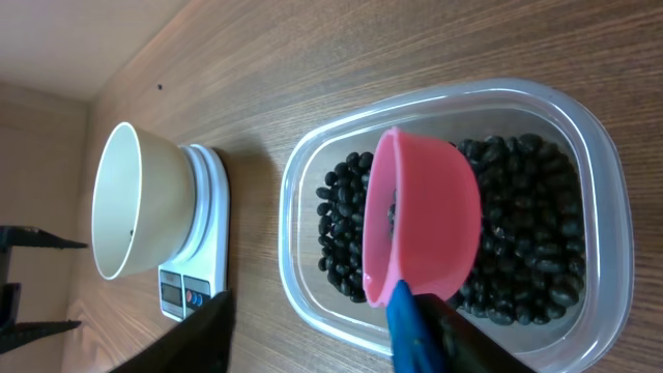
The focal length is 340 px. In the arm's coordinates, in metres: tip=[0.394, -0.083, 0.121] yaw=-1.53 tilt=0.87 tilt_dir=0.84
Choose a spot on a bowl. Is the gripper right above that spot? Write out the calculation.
Bowl: pixel (495, 107)
Going straight down, the gripper lands at: (460, 274)
Gap right in the image ≈ 0.031 m
Gap up in the image ≈ 0.072 m
Image right, in the arm's axes = (cos(yaw), sin(yaw)) = (cos(-1.53), sin(-1.53)) = (0.041, -0.999)
Image up, in the arm's axes = (-sin(yaw), cos(yaw)) = (0.999, 0.041)
Move = gap right · image right + gap up · image up = 0.031 · (0.041, -0.999) + 0.072 · (0.999, 0.041) = (0.073, -0.028) m
New position = tip + move = (0.394, -0.083) + (0.073, -0.028) = (0.467, -0.111) m
Length of the move = √(0.073² + (-0.028)²) = 0.078 m
Lined up (within 0.02 m)? 0.078 ≥ 0.02, so no
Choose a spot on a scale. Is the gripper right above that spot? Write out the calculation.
Scale: pixel (192, 274)
Going straight down, the gripper lands at: (460, 274)
Gap right in the image ≈ -0.314 m
Gap up in the image ≈ -0.027 m
Image right, in the arm's axes = (cos(yaw), sin(yaw)) = (cos(-1.53), sin(-1.53)) = (0.041, -0.999)
Image up, in the arm's axes = (-sin(yaw), cos(yaw)) = (0.999, 0.041)
Move = gap right · image right + gap up · image up = -0.314 · (0.041, -0.999) + (-0.027) · (0.999, 0.041) = (-0.040, 0.313) m
New position = tip + move = (0.394, -0.083) + (-0.040, 0.313) = (0.354, 0.230) m
Length of the move = √((-0.040)² + 0.313²) = 0.316 m
Lined up (within 0.02 m)? 0.316 ≥ 0.02, so no
